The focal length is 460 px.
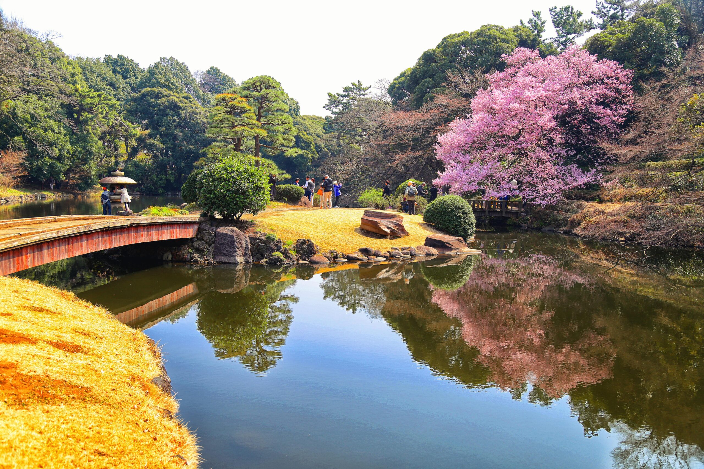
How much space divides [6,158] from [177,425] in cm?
3821

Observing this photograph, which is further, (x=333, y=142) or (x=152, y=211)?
(x=333, y=142)

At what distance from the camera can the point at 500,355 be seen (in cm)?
761

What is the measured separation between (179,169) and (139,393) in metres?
50.0

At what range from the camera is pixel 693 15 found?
97.8 ft

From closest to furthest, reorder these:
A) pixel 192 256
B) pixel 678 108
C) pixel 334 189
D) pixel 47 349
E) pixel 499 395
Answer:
1. pixel 47 349
2. pixel 499 395
3. pixel 192 256
4. pixel 678 108
5. pixel 334 189

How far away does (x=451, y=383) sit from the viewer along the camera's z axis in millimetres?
6586

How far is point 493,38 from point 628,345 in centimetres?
3144

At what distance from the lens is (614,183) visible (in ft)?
75.9

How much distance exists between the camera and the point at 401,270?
15.1m

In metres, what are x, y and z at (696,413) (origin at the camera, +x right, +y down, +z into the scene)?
(4.45, 2.32, 5.88)

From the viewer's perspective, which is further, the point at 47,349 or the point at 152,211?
the point at 152,211

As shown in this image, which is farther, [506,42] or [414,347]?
[506,42]

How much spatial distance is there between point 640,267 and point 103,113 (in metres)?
47.9

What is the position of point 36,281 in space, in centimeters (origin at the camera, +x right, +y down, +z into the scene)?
(-638, 95, 923)

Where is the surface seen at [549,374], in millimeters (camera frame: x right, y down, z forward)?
(3004, 2128, 6934)

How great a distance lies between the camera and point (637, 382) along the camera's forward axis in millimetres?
6766

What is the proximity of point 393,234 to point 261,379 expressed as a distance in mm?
12850

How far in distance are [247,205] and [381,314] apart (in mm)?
7541

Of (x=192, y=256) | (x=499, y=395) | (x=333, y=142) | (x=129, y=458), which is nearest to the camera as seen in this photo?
(x=129, y=458)

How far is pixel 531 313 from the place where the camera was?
33.4ft

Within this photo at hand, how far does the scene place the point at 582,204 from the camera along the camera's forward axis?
2472 centimetres

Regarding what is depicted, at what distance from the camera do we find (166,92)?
52156 millimetres
